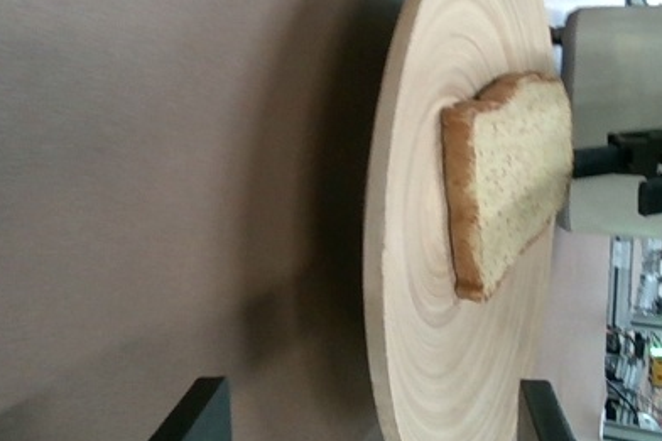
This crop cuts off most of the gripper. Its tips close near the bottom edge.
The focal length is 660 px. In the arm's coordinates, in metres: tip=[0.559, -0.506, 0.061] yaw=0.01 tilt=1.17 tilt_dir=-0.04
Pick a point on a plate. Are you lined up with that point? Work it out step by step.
Plate: pixel (443, 345)
Spot straight below the gripper: (167, 388)
Gap right in the image: about 0.185 m
Gap up in the image: about -0.053 m (measured in the arm's xy plane; from this camera angle, the point appears above the landing spot)
Image right, in the arm's axes = (cos(yaw), sin(yaw)) = (cos(0.01), sin(0.01)) = (1.000, 0.010)
Image up, in the arm's axes = (-sin(yaw), cos(yaw)) = (-0.010, 1.000)
Move = gap right * image right + gap up * image up = 0.185 * (1.000, 0.010) + (-0.053) * (-0.010, 1.000) = (0.186, -0.051) m
New position = tip + move = (0.559, -0.506) + (0.186, -0.051) = (0.745, -0.557) m
Length of the move = sqrt(0.186^2 + (-0.051)^2) = 0.193 m
Lined up (within 0.02 m)? 0.193 >= 0.02, so no
